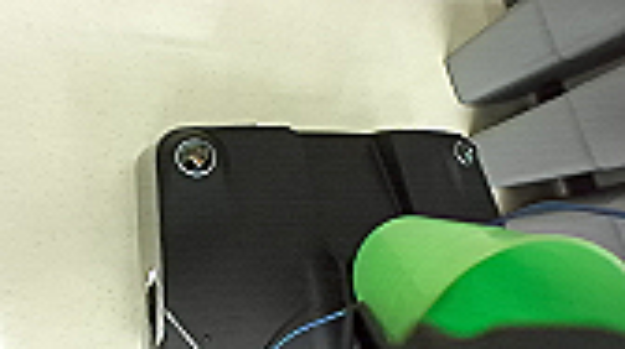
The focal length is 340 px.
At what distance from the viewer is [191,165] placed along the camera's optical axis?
471mm

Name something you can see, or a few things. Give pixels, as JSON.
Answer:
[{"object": "bright green bowl", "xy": [485, 280]}]

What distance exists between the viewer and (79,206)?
0.66m

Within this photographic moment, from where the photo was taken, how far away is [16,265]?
60.3 cm

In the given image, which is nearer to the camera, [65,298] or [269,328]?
[269,328]

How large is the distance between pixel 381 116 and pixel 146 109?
63.2 centimetres

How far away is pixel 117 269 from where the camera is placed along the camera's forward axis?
2.143 feet

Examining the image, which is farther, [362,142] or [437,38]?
[437,38]

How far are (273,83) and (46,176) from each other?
532mm

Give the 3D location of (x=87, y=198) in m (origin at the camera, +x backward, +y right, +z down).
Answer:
(-0.665, -0.445, 0.048)

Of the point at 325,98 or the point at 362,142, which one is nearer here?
the point at 362,142

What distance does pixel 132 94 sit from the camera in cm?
74.1

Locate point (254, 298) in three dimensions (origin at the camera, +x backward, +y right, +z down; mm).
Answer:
(-440, -75, 163)

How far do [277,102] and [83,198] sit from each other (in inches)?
18.98

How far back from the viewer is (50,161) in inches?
25.88

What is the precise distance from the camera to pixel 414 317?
0.16m

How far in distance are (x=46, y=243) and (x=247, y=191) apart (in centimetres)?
43.6

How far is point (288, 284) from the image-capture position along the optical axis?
0.46m
